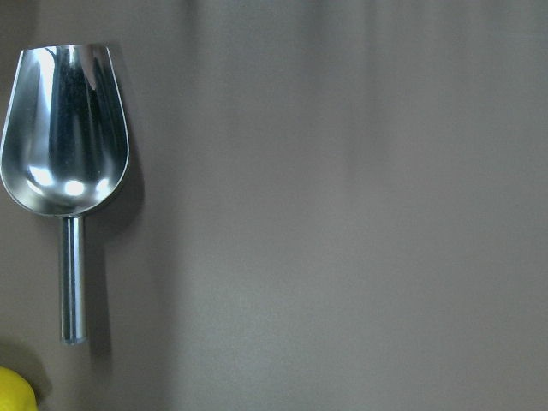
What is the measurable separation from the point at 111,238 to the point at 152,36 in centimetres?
17.8

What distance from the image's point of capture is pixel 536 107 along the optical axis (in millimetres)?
355

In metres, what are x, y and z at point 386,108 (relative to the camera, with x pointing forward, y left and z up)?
(0.350, -0.098, 0.085)

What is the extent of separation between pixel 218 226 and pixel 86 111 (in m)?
0.14

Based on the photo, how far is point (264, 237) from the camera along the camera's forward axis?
35.2cm

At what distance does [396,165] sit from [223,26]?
194mm

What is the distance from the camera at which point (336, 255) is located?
0.35 m

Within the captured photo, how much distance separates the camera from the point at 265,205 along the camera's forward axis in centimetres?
35.0

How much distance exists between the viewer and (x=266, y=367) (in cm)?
35.8

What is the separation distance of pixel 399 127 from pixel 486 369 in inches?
9.41

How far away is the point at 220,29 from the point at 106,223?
0.637 feet

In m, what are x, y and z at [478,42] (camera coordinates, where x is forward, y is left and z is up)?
(0.350, -0.180, 0.143)

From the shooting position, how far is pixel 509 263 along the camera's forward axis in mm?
362

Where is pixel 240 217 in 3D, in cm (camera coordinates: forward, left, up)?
(35.0, 3.1, -1.2)

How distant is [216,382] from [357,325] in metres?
0.14

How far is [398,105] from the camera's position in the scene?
350 millimetres

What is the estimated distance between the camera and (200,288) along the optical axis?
1.154 ft

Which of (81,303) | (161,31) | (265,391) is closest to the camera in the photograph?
(81,303)

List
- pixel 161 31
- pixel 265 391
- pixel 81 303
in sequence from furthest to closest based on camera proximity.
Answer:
1. pixel 265 391
2. pixel 161 31
3. pixel 81 303

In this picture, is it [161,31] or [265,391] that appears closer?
[161,31]

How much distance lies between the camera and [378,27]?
34.5 cm

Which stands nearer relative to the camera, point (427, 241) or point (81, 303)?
point (81, 303)
